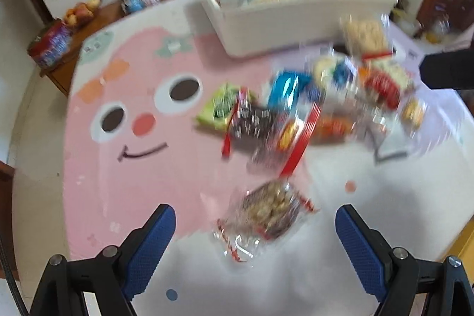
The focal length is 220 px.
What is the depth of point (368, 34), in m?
0.258
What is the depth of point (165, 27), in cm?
33.5
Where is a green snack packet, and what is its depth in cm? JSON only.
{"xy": [215, 113], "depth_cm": 22.7}
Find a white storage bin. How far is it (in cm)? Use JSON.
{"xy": [251, 29], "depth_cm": 23.9}
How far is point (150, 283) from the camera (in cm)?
16.9
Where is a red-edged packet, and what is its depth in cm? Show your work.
Pixel: (280, 153)
Opposite edges: (270, 169), (304, 103)
Span in pixels = sqrt((304 - 270)^2 + (169 - 103)^2) = 74 px
Physical span ≈ 7.6 cm
Distance from the camera = focal length * physical span / span in pixels = 220 * 7.6 / 74 = 22.6 cm
